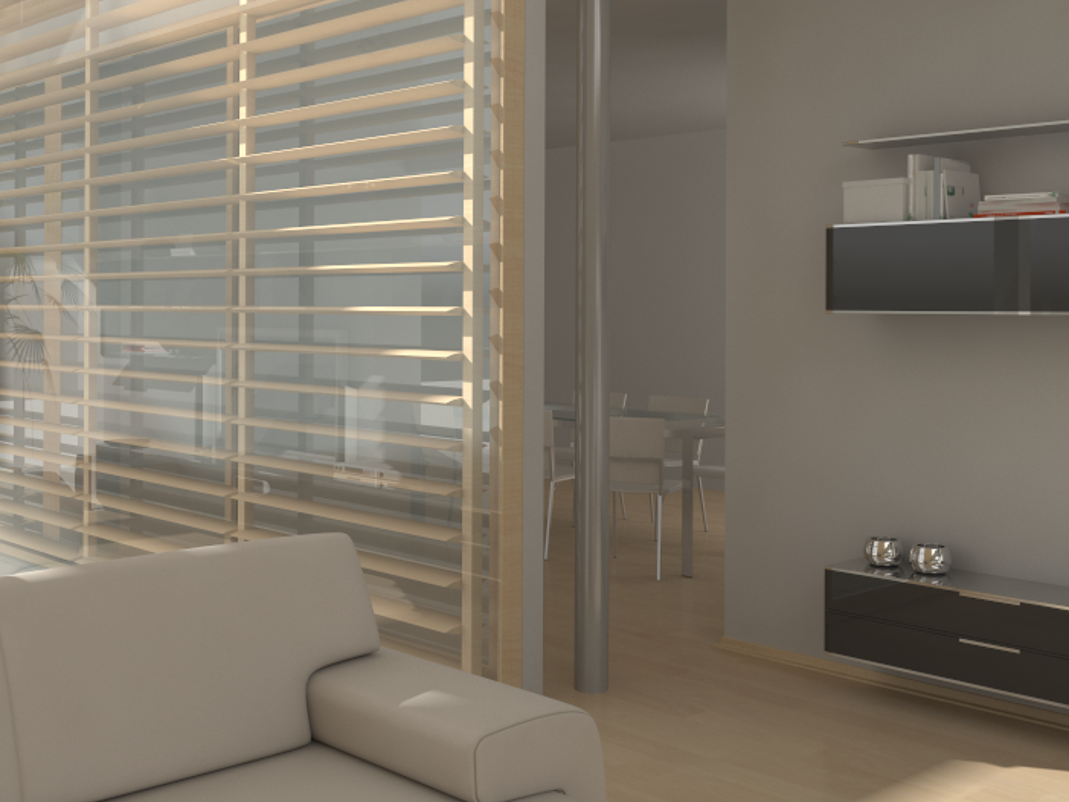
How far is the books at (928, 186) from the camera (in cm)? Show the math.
Opposite edges: (925, 154), (925, 220)
True size ≈ 22.6 cm
Size in pixels = 220 − 154 = 66 px
Focal length ≈ 1350 px
Depth = focal length × true size ÷ size in pixels = 1350 × 22.6 ÷ 66 = 462.3 cm
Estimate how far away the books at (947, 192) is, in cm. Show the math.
Opposite edges: (951, 159), (950, 218)
True size ≈ 20.1 cm
Size in pixels = √((951 − 950)² + (218 − 159)²) = 59 px
Depth = focal length × true size ÷ size in pixels = 1350 × 20.1 ÷ 59 = 459.9 cm
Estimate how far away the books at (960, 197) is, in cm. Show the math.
Opposite edges: (959, 171), (959, 218)
True size ≈ 16.0 cm
Size in pixels = 218 − 171 = 47 px
Depth = focal length × true size ÷ size in pixels = 1350 × 16.0 ÷ 47 = 459.6 cm
